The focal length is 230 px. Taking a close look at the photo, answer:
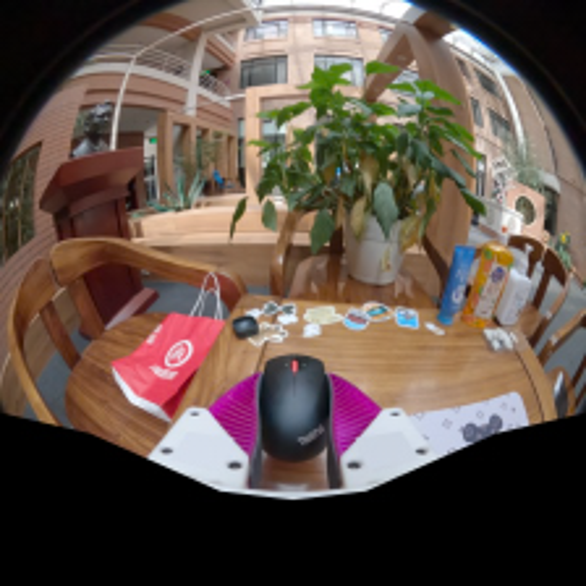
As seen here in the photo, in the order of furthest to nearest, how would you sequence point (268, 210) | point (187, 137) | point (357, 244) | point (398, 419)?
point (187, 137) → point (268, 210) → point (357, 244) → point (398, 419)

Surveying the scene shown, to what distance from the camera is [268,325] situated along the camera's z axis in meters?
0.392

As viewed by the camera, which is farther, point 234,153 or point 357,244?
point 234,153

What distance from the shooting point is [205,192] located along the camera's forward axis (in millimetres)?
5613

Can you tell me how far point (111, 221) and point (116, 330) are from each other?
83.7 cm

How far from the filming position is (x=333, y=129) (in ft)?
2.004

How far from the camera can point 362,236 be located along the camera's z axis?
2.469 ft

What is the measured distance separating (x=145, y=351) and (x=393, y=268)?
2.871 feet

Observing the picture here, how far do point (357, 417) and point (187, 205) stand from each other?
2817 millimetres

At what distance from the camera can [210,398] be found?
0.841 ft

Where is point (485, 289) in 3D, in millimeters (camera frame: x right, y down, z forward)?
(379, -6, 329)

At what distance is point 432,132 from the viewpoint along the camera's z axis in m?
0.540

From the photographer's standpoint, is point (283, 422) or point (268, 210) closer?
point (283, 422)

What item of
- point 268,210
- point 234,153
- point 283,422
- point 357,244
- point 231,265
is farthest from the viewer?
point 234,153

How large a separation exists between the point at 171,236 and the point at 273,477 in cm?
194.4

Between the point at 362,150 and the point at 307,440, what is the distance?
75.2 cm

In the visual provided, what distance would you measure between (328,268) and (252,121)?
4036mm

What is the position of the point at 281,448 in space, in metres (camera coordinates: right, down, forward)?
(-0.007, 0.095, 0.115)

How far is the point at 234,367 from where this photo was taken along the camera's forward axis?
0.307 meters

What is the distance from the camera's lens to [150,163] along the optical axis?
503.5 centimetres

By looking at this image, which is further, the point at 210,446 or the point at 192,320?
the point at 192,320

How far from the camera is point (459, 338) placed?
0.345 meters

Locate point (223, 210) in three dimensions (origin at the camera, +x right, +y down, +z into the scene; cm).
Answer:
(-59.9, -70.3, 182.2)
